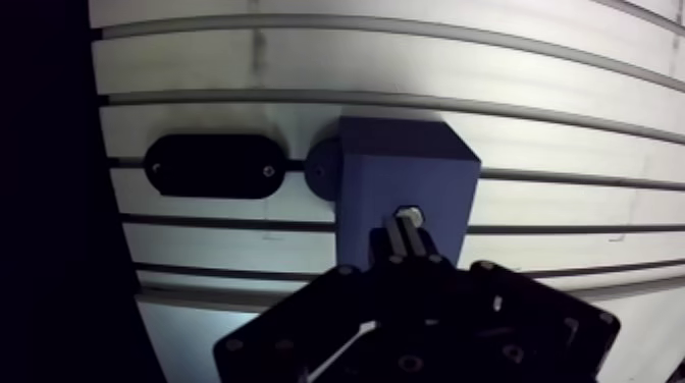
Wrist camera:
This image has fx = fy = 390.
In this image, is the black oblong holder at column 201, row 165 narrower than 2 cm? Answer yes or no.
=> No
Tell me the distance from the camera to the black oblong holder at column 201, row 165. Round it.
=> 26 cm
